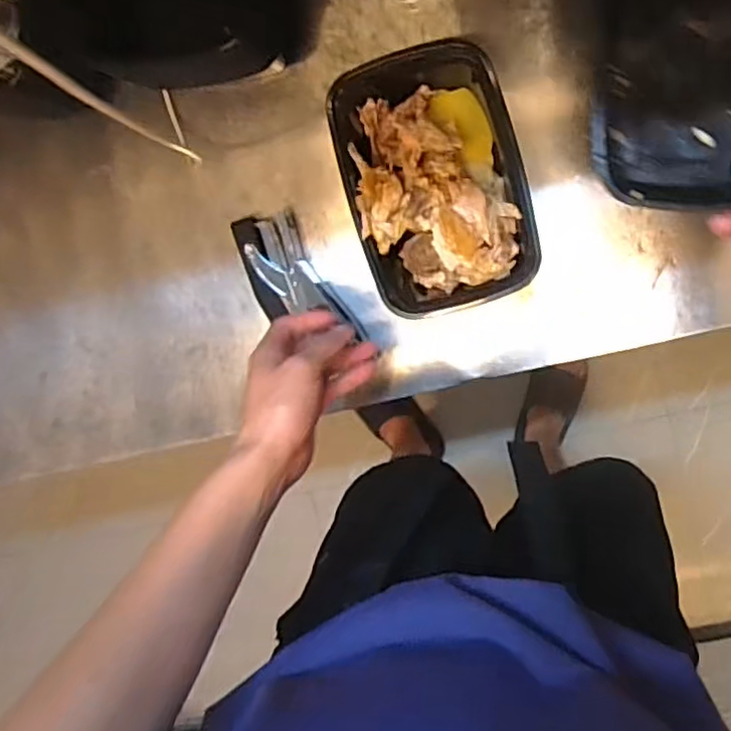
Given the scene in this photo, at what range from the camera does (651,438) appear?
1.365 meters

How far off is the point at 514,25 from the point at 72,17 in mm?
350

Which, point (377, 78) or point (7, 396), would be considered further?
point (7, 396)

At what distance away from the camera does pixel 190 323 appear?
26.43 inches

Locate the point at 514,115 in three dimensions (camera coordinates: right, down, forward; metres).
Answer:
(0.137, -0.231, 0.567)

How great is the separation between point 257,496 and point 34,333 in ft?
1.225

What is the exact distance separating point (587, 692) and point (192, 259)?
495 millimetres

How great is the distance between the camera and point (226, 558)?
0.451 metres

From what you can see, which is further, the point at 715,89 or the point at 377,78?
the point at 377,78

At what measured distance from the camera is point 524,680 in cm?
36.1

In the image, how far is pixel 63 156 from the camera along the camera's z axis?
681mm

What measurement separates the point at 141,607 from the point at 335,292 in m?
0.314

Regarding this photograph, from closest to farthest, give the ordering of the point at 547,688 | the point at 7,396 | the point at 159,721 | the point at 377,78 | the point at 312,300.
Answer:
the point at 547,688 < the point at 159,721 < the point at 377,78 < the point at 312,300 < the point at 7,396

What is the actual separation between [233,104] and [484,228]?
268 mm

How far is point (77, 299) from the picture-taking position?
703 millimetres

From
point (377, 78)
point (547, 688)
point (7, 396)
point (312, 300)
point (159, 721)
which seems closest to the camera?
point (547, 688)

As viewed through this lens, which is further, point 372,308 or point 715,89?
point 372,308

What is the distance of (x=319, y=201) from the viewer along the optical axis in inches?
24.29

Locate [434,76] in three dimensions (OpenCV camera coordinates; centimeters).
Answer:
(6.3, -25.9, 56.3)

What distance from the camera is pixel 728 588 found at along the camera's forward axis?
4.183ft

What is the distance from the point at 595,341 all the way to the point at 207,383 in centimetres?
37.9

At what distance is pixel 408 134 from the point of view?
512mm

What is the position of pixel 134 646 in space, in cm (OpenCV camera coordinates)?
(-11.6, 14.7, 40.3)
